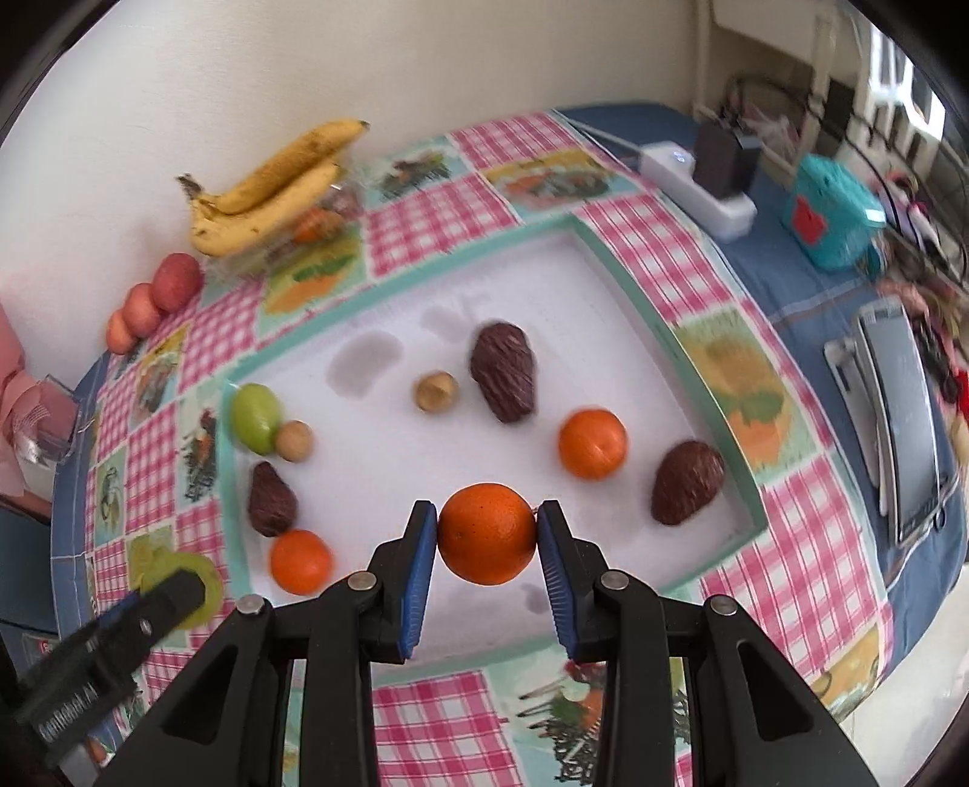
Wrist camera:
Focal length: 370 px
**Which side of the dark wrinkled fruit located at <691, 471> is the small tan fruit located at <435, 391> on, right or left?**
left

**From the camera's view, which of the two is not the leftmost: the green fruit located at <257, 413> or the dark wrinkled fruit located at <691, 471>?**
the dark wrinkled fruit

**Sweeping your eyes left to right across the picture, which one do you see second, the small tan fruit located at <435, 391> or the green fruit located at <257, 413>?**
the small tan fruit

